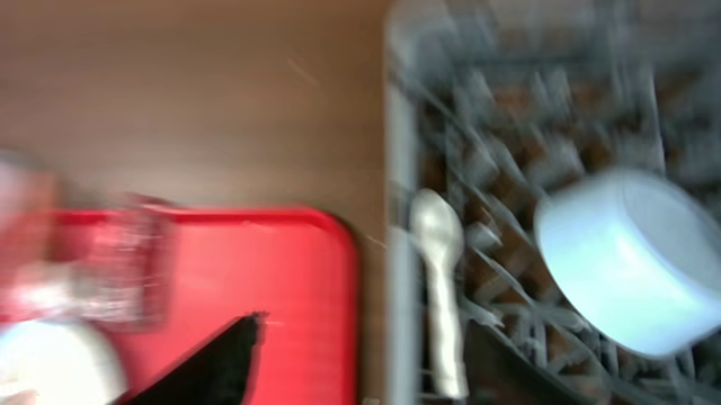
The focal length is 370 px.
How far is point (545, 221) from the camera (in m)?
0.252
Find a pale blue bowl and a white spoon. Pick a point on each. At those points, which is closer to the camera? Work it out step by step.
Pale blue bowl: pixel (620, 259), depth ≈ 20.7 cm
White spoon: pixel (439, 282), depth ≈ 30.0 cm
Depths: 20.7 < 30.0
Closer: pale blue bowl
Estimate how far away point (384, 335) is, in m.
0.324
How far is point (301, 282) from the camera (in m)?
0.345
